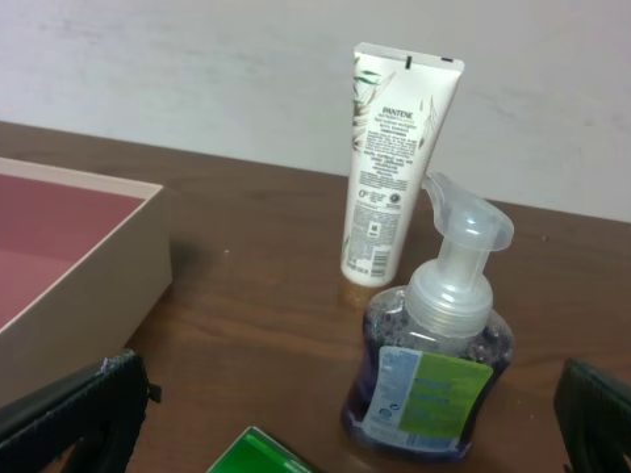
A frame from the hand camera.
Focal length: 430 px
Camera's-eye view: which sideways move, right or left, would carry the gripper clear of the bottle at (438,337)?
left
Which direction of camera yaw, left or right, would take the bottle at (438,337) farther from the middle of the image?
left
